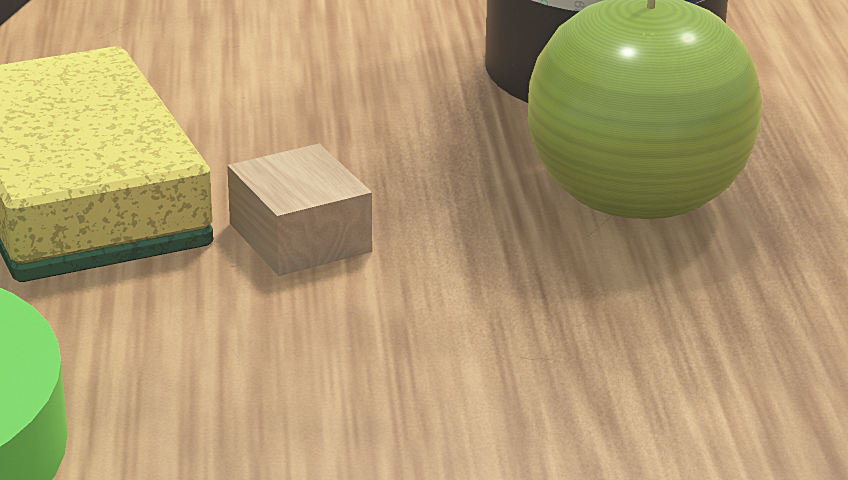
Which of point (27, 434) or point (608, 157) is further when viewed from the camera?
point (608, 157)

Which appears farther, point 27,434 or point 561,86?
point 561,86

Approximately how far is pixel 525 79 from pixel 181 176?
0.156 meters

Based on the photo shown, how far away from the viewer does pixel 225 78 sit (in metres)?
0.762

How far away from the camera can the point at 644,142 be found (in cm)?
63.2

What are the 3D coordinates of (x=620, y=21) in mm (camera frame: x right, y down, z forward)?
(61, -68, 644)

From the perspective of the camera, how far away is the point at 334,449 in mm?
562

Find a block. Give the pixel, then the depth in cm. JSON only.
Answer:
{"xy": [300, 209], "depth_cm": 63.3}

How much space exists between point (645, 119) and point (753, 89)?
0.041m

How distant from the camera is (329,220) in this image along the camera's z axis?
64.0 cm

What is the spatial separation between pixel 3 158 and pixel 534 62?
19.7 cm

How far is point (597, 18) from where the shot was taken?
649mm

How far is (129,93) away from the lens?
686mm

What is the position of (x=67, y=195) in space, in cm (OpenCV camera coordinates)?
(-10.8, -1.3, 62.7)

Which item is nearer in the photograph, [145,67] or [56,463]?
[56,463]

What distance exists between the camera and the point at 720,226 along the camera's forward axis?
2.198 feet

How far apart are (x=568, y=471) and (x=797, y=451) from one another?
0.208ft

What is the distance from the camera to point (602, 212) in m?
0.677
